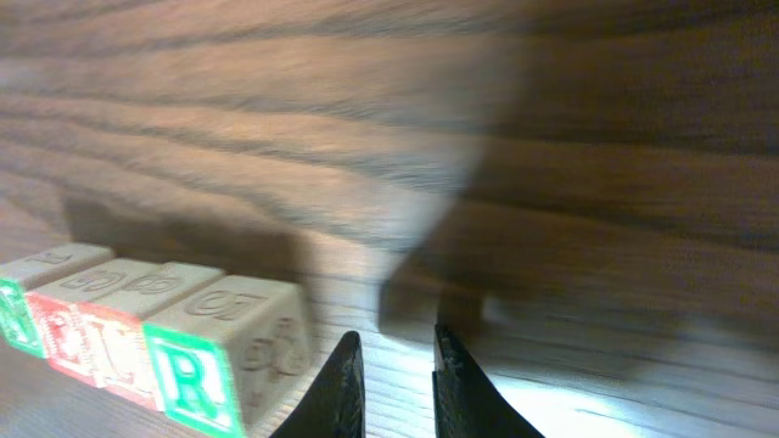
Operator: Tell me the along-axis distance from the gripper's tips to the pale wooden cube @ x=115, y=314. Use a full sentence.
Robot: The fingertips would draw level with the pale wooden cube @ x=115, y=314 after a forward move of 1.2 cm.
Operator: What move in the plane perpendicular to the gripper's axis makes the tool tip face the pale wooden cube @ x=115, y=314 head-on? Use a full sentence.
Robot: To face the pale wooden cube @ x=115, y=314 head-on, the hand should translate 7.2 cm left and 0.4 cm up.
